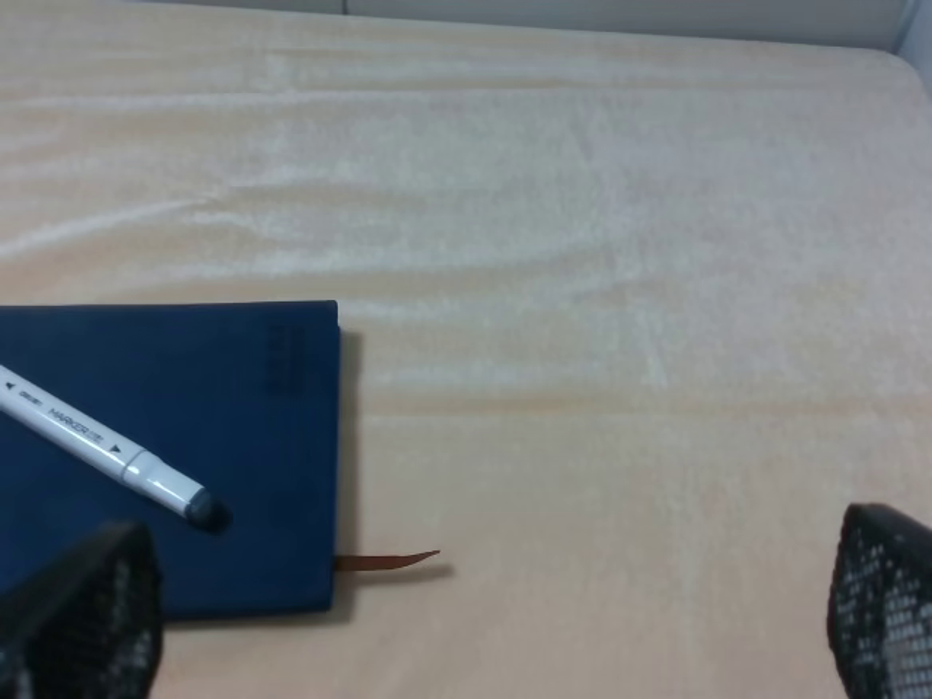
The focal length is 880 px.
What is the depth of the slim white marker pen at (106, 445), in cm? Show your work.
Physical size ≈ 1.6 cm
Opposite edges: (93, 467), (114, 432)
Apparent size = √((114 - 93)² + (467 - 432)²) = 41 px
Depth = focal length · physical size / apparent size = 880 · 1.6 / 41 = 34.3 cm
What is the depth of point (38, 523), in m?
0.363
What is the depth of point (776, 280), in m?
0.497
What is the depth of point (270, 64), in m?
0.593
